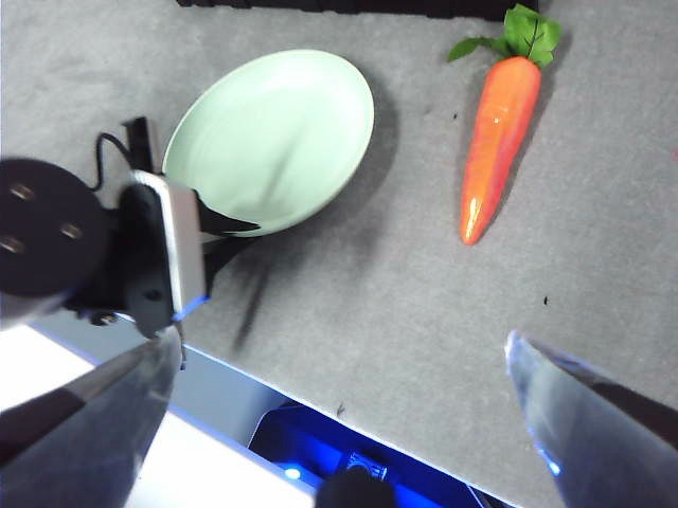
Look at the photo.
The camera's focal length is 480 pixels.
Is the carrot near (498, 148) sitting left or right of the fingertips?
right

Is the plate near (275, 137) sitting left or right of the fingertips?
left

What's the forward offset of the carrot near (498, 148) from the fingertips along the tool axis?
about 228mm

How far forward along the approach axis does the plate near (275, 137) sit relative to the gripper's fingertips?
about 337mm

